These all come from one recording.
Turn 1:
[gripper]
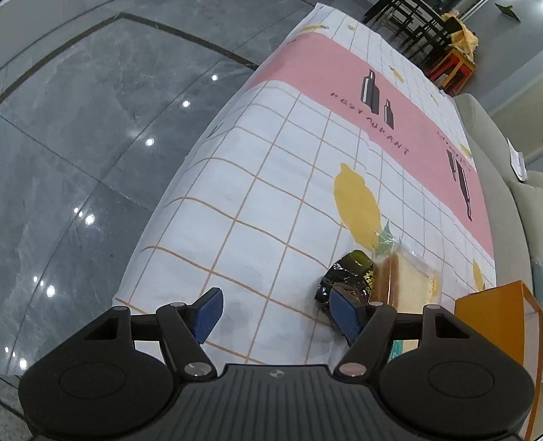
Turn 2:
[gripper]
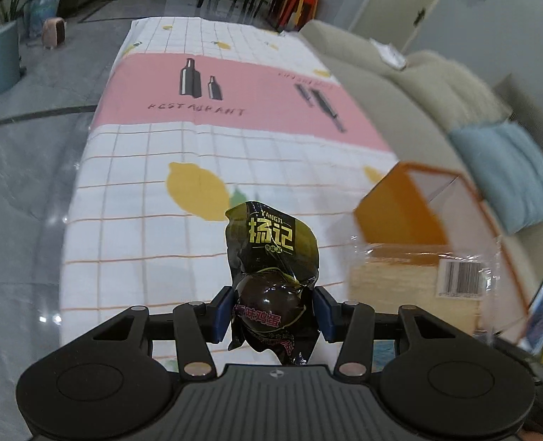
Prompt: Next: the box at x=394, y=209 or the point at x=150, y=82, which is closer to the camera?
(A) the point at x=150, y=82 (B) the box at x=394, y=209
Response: (B)

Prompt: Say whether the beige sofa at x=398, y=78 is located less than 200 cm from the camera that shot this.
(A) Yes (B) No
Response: (A)

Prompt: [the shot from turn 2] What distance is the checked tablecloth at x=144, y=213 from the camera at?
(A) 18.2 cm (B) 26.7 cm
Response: (B)

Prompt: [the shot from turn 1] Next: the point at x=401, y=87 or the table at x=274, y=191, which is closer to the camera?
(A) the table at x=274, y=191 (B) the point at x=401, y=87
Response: (A)

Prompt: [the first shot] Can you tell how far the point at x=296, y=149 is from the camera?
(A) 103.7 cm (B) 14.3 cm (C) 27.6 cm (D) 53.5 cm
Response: (C)

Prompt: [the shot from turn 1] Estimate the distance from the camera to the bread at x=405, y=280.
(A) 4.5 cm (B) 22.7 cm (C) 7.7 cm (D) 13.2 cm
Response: (B)

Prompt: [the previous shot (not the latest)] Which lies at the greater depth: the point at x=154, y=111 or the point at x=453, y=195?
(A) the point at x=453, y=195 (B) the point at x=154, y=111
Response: (B)

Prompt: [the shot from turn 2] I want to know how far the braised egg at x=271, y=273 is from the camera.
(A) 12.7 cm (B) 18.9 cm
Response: (A)

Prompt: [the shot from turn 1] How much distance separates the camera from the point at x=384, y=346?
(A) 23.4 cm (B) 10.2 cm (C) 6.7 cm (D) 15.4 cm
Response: (C)

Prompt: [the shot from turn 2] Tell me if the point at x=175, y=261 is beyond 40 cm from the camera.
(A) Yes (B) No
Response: (B)

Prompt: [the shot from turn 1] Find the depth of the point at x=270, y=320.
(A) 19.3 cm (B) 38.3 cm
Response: (A)

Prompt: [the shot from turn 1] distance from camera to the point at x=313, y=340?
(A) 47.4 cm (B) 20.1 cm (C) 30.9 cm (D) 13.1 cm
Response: (B)

